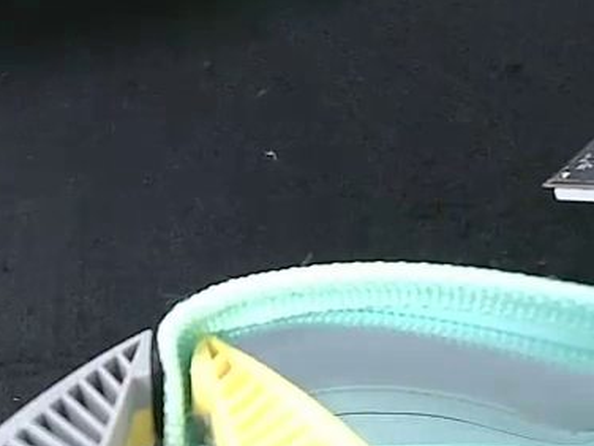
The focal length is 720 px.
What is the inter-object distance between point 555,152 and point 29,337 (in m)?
0.23

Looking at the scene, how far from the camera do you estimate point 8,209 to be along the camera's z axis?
30.7 cm

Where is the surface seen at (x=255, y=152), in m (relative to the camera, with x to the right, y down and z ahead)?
(-0.019, -0.031, 0.320)

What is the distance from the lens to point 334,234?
1.004 ft

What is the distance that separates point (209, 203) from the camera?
12.23 inches

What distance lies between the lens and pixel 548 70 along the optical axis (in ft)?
1.10

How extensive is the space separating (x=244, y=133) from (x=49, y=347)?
126 mm

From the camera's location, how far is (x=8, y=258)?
11.76 inches

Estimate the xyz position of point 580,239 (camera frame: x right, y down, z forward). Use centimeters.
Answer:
(11.2, 0.7, 30.6)

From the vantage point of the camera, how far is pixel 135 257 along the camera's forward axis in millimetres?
300

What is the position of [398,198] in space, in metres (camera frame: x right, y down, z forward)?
(0.042, -0.010, 0.313)

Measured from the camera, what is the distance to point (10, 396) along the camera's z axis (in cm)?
27.6

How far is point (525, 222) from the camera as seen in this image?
0.31 metres

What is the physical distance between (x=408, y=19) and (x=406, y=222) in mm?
101

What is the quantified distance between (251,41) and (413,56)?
0.242ft

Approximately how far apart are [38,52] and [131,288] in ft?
0.43

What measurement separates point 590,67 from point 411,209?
10.4 centimetres

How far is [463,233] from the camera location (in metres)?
0.31
